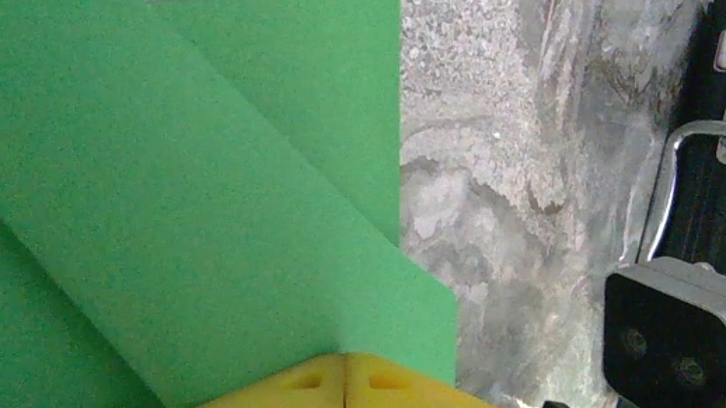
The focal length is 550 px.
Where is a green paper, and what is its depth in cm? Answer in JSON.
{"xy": [216, 258], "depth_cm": 7.1}
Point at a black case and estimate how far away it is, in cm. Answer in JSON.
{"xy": [721, 226], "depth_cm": 31.2}
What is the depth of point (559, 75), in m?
0.179
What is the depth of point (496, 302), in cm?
17.3
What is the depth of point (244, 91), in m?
0.074
